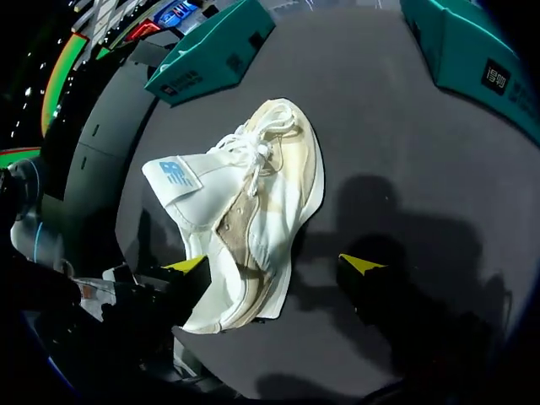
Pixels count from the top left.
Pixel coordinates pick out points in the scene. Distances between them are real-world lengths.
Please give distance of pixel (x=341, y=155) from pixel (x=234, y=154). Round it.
13 centimeters

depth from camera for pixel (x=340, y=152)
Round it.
21 centimeters

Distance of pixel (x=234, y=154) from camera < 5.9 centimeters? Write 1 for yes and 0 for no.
0

